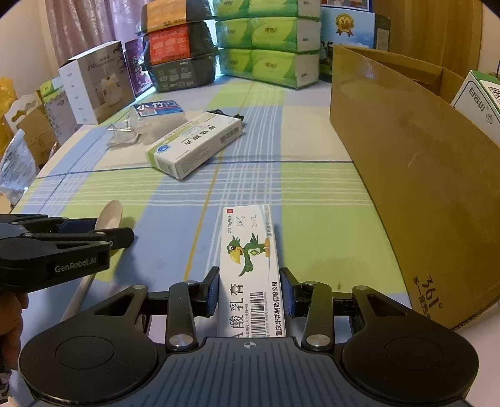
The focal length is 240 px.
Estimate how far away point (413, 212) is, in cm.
13.9
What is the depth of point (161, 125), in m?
0.332
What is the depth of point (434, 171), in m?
0.109
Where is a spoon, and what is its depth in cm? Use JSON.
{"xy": [110, 216], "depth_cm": 20.7}
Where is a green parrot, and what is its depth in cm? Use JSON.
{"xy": [252, 248], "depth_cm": 14.1}
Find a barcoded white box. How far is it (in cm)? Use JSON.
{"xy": [250, 300], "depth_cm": 11.9}
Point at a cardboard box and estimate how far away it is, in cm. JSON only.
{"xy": [96, 79], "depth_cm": 38.2}
